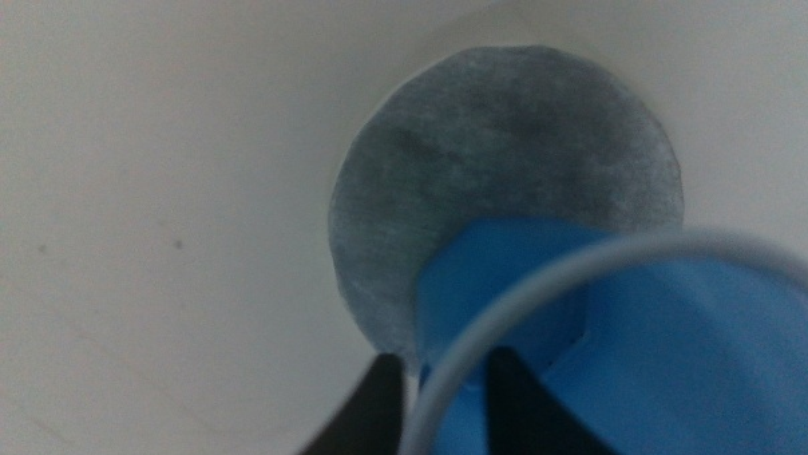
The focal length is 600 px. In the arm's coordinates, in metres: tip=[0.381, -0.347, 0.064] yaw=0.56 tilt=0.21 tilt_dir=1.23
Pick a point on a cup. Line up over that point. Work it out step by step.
Cup: at (669, 361)
Spot straight below the gripper: (425, 324)
Offset right in the picture ≈ 0.067 m
Offset up in the picture ≈ -0.019 m
Picture right, in the arm's axes = (cos(yaw), sin(yaw)) = (cos(0.56), sin(0.56)) = (0.847, 0.531)
Picture up, in the arm's axes = (-sin(yaw), cos(yaw)) = (-0.531, 0.847)
Move = offset right · picture right + offset up · picture up = 0.067 · (0.847, 0.531) + (-0.019) · (-0.531, 0.847) = (0.067, 0.019) m
Goal = tip + move = (0.381, -0.347) + (0.067, 0.019) = (0.448, -0.328) m
Distance to move = √(0.067² + 0.019²) = 0.070 m
Lined up already (within 0.02 m)? 0.070 ≥ 0.02, so no
